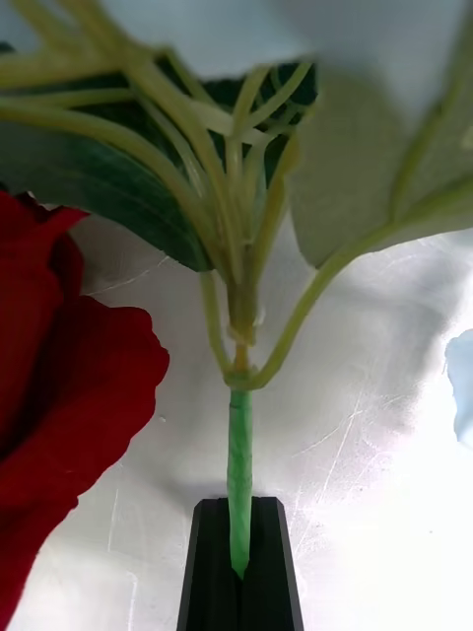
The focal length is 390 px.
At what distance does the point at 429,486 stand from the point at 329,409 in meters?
0.035

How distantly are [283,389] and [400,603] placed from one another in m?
0.073

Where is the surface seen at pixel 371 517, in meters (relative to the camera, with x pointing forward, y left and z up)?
(0.103, -0.037, -0.053)

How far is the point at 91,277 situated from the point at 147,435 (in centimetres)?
4.2

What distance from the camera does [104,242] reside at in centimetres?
9.1

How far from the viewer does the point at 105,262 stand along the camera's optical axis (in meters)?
0.092

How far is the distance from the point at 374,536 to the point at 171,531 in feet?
0.181

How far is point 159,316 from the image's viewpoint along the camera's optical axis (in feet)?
0.309

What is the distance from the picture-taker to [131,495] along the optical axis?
10.3 centimetres

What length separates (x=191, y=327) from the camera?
0.311ft

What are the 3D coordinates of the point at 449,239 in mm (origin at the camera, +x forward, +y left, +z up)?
(89, -50, 18)

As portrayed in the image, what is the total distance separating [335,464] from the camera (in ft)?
0.327

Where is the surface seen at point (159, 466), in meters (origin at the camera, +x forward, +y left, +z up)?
(0.101, 0.019, -0.039)

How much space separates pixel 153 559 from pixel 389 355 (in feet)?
0.277

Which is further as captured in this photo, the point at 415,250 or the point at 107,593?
the point at 107,593

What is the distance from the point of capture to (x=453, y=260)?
3.51 inches

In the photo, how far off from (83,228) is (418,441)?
0.321ft

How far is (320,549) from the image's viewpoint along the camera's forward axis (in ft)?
0.344

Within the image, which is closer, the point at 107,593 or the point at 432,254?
the point at 432,254

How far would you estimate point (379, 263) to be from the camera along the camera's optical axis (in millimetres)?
90
